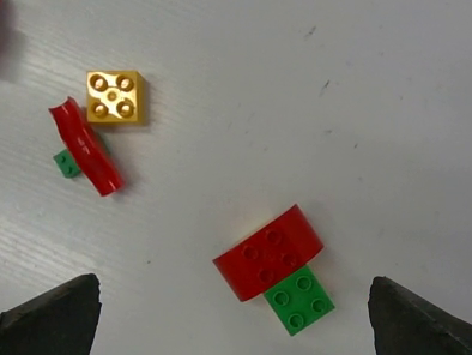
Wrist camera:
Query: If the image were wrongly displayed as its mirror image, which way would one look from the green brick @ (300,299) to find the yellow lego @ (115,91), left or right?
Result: Right.
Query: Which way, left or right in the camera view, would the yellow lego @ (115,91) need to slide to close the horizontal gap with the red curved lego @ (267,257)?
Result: Right.
